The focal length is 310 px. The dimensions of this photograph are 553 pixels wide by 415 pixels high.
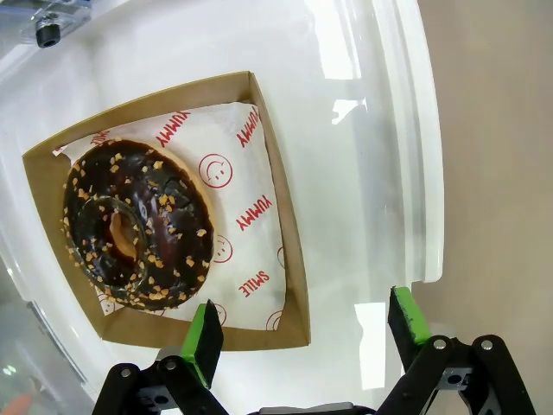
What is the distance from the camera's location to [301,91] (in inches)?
5.19

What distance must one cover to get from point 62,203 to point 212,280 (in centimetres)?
10.2

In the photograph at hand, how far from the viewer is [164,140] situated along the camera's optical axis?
0.476 ft

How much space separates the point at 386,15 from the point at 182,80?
9.5 cm

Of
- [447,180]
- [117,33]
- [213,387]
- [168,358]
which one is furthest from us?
[213,387]

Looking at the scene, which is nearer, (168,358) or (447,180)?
(168,358)

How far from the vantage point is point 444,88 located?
0.130m

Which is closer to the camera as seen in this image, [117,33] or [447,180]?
[117,33]

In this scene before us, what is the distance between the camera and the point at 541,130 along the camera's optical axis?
0.128 metres

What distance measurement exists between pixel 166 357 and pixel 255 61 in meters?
0.128

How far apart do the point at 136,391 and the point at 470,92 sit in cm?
19.6

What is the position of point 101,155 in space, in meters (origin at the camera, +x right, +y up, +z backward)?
(-0.084, 0.027, -0.134)

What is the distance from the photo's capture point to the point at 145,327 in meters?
0.181

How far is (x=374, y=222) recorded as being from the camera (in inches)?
5.91

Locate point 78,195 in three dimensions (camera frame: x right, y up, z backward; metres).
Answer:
(-0.100, 0.008, -0.138)

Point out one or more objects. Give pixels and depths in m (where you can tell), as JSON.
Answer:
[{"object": "chocolate donut", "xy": [133, 226]}, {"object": "brown cardboard box", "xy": [282, 208], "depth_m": 0.148}]

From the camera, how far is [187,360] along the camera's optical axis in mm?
105

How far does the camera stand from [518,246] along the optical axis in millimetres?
155
